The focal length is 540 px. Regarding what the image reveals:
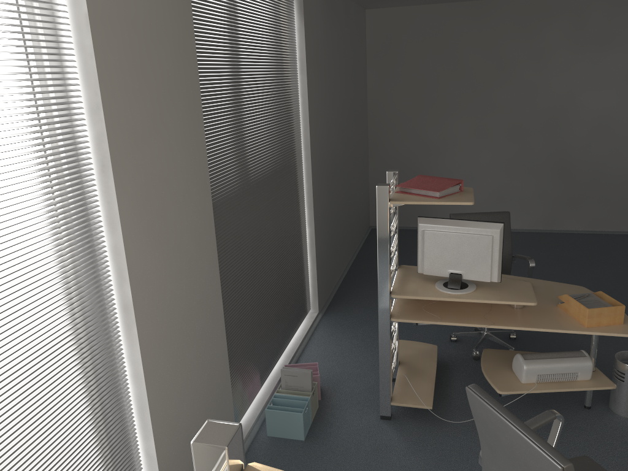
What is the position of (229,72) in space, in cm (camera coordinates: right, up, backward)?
(-49, 95, -318)

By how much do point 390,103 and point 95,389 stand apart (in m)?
6.16

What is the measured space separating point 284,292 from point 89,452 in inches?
94.8

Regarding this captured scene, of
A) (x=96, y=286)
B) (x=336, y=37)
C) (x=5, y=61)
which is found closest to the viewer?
(x=5, y=61)

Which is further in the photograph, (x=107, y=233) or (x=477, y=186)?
(x=477, y=186)

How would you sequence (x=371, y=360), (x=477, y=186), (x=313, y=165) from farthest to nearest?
1. (x=477, y=186)
2. (x=313, y=165)
3. (x=371, y=360)

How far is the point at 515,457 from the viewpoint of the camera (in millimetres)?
1891

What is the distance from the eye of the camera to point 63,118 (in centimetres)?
197

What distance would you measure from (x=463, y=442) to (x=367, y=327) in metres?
1.69

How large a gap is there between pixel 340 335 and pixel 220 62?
262 cm

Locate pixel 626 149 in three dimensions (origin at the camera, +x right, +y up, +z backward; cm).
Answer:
(394, 108, -687)

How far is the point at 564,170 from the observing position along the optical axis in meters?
7.12

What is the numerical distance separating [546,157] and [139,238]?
628 cm

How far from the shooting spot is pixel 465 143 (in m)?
7.33

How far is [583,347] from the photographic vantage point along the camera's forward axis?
4.36m

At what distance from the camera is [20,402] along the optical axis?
1.72m

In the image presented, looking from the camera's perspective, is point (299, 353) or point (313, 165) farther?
point (313, 165)

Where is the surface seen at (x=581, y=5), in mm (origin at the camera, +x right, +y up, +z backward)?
(3220, 2770, -6543)

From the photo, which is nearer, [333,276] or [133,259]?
[133,259]

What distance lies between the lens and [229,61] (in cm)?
318

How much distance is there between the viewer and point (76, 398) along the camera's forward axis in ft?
6.41

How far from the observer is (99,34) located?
193cm

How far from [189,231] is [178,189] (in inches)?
8.7
